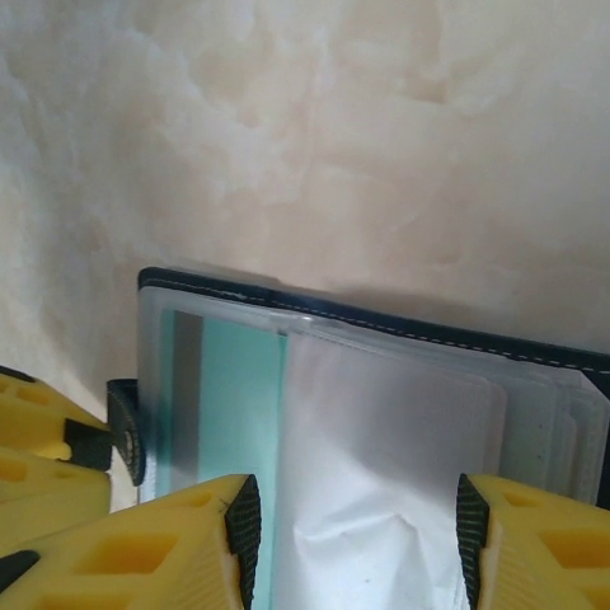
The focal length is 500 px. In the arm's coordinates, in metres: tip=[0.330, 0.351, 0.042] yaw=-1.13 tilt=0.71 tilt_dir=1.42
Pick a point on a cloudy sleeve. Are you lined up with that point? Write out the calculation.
Cloudy sleeve: at (381, 458)
Where the gripper would land if it went straight down: (399, 473)
Gap right in the picture ≈ -0.004 m
Gap up in the picture ≈ 0.003 m
Picture right, in the arm's axes = (cos(yaw), sin(yaw)) = (cos(-1.13), sin(-1.13)) = (0.427, -0.904)
Picture up, in the arm's axes = (-sin(yaw), cos(yaw)) = (0.904, 0.427)
Move = gap right × picture right + gap up × picture up = -0.004 × (0.427, -0.904) + 0.003 × (0.904, 0.427) = (0.001, 0.005) m
Target = tip + move = (0.330, 0.351) + (0.001, 0.005) = (0.331, 0.356) m
Length of the move = √(0.001² + 0.005²) = 0.005 m
Lined up (within 0.02 m)? 0.005 < 0.02, so yes
